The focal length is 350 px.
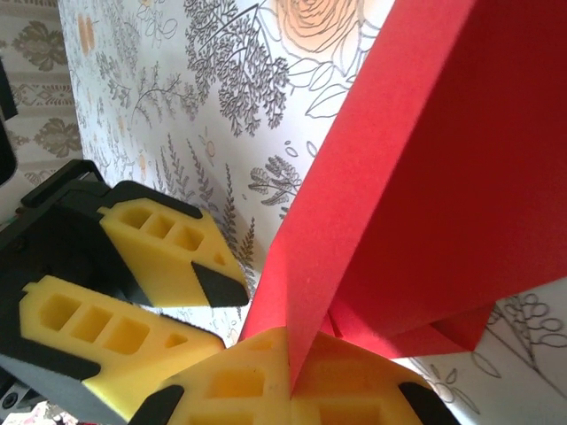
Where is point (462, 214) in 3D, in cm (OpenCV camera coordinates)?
(3.6, 0.1, 7.0)

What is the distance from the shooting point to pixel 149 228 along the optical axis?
138 mm

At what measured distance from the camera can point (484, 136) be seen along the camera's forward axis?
63mm

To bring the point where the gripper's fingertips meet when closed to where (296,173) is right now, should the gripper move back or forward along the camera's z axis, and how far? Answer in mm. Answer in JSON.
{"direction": "forward", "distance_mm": 22}

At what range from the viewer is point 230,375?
0.07m

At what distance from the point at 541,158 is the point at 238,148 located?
4.16 inches

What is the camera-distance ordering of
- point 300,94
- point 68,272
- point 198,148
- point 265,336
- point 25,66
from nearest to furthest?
point 265,336, point 300,94, point 68,272, point 198,148, point 25,66

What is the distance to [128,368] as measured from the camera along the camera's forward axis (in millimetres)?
100

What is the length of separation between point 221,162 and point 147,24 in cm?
10.8

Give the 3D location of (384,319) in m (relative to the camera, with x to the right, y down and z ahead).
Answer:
(0.026, 0.028, 0.090)

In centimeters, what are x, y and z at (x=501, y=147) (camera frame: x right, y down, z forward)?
(3.9, -1.2, 6.2)

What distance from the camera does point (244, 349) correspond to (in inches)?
3.00

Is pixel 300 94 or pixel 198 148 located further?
pixel 198 148

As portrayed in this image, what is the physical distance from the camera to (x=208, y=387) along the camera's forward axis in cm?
6.5

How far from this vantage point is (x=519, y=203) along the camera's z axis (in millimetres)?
63

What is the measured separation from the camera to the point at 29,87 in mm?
532

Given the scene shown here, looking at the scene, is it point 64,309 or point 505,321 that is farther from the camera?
point 64,309

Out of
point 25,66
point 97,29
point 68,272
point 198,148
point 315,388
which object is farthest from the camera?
point 25,66

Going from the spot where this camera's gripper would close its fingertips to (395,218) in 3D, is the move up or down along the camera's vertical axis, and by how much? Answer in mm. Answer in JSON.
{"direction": "up", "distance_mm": 34}

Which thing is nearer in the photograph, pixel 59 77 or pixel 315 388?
pixel 315 388

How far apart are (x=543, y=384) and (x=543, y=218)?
3.3 centimetres

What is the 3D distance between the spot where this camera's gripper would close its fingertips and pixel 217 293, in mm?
56

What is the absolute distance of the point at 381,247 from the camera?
8.4 cm

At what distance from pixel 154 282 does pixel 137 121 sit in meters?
0.15

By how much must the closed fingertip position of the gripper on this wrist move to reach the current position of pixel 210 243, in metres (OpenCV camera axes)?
(-0.032, -0.023, 0.046)

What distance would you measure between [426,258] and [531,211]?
0.075 feet

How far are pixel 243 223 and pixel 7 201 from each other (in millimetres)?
95
